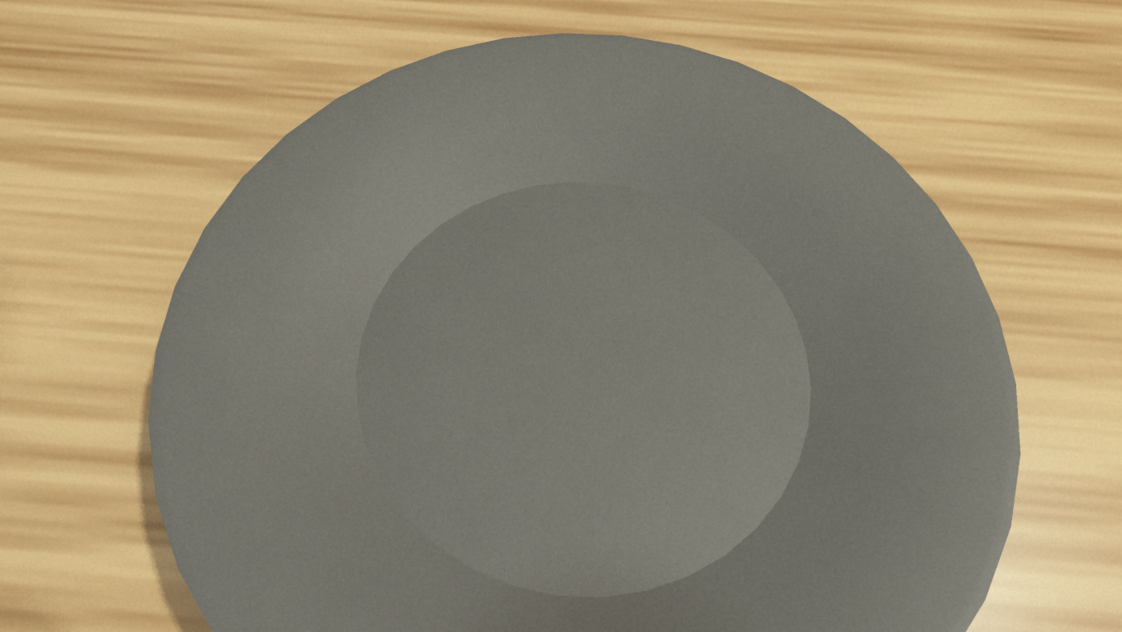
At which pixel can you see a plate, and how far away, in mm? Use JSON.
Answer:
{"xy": [583, 364], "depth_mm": 213}

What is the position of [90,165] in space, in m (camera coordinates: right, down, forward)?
(-0.140, -0.045, 0.246)

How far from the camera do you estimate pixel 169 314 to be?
200 millimetres

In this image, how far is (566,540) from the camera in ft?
0.628

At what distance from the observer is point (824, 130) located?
0.769 feet

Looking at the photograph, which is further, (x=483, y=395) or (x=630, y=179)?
(x=630, y=179)

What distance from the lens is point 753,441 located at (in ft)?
0.669

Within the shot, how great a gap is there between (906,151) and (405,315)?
161 millimetres

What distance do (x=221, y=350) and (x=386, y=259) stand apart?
4.9cm

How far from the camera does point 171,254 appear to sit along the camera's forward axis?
0.231m

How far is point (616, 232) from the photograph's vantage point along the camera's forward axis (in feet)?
0.765

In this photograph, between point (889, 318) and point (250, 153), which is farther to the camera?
point (250, 153)

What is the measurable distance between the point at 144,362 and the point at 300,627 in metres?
0.089

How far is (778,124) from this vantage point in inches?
9.36

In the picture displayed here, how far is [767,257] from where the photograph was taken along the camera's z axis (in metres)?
0.229

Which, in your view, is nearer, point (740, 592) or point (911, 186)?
point (740, 592)

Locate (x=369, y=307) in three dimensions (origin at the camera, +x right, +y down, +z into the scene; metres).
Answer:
(-0.051, -0.002, 0.220)

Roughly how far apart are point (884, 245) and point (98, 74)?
0.805 ft
